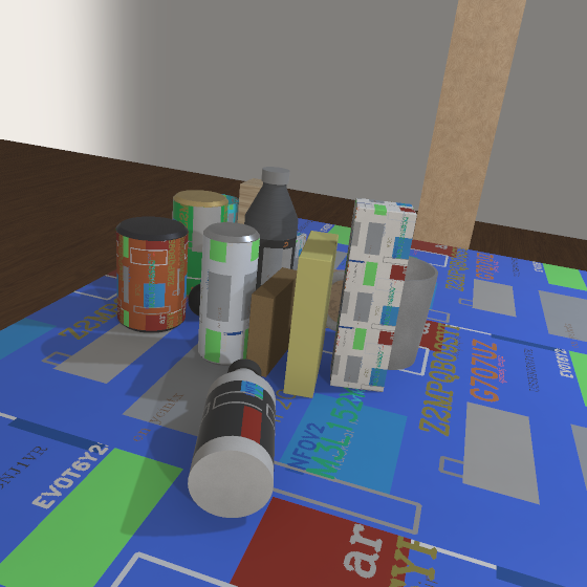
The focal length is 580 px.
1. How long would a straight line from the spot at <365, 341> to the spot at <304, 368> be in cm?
About 6.3 centimeters
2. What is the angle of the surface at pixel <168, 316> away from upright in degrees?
About 0 deg
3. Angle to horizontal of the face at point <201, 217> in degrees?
About 90 deg
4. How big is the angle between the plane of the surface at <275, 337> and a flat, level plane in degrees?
About 90 deg
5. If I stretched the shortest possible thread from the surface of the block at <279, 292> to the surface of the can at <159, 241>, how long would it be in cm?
About 10.0 centimeters
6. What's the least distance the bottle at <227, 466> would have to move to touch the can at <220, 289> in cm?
About 5.5 centimeters
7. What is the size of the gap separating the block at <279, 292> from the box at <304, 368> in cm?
About 1.0 centimeters
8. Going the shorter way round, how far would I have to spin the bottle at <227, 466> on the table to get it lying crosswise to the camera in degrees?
About 89 deg
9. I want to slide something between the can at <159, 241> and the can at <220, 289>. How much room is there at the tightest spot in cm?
About 4.6 centimeters
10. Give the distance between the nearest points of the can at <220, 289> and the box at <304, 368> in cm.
About 4.4 centimeters
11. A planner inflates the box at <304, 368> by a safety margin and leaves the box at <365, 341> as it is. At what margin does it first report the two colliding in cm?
About 1.1 centimeters
